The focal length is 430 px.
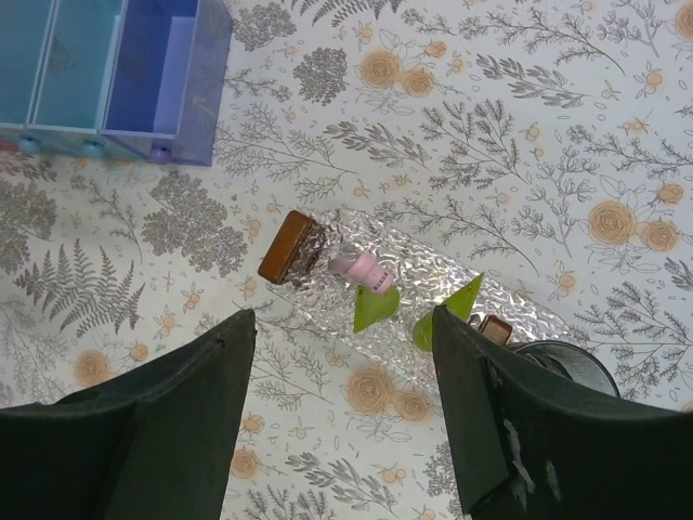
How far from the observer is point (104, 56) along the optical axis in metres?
0.467

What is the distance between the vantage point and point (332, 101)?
42.9 cm

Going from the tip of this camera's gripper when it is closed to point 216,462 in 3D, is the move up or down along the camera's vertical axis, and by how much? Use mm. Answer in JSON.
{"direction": "down", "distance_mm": 30}

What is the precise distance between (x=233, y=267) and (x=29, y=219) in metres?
0.249

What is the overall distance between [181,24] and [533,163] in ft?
1.297

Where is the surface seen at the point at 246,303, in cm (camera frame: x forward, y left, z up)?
(42.0, 9.9, -3.9)

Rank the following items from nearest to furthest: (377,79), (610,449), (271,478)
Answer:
(610,449)
(271,478)
(377,79)

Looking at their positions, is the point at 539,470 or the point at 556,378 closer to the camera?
the point at 539,470

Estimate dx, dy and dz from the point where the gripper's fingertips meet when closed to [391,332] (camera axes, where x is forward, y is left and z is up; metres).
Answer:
(0.246, -0.043, -0.043)

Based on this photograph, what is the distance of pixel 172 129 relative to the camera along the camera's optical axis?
17.57 inches

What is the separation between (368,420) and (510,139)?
29.4cm

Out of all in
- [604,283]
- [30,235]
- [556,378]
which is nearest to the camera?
[556,378]

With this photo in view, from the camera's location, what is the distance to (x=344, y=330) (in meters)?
0.402

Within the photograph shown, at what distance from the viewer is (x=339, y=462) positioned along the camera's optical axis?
391 mm

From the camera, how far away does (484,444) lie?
0.305ft

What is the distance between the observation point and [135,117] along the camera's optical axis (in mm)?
420

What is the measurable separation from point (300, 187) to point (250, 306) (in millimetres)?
127

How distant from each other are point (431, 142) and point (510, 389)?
36.1cm

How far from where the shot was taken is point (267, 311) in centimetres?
41.6

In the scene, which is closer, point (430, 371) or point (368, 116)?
point (430, 371)

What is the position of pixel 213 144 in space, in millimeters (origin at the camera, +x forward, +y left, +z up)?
(444, 139, 126)

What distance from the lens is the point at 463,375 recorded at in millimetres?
109

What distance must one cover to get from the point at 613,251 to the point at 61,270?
552 mm

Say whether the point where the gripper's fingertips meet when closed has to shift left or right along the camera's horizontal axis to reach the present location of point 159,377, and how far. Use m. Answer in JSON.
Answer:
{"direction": "left", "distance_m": 0.037}

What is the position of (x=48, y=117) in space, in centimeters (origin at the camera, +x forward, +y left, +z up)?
(40.7, 28.9, 14.2)

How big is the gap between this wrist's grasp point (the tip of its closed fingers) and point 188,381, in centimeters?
6.9
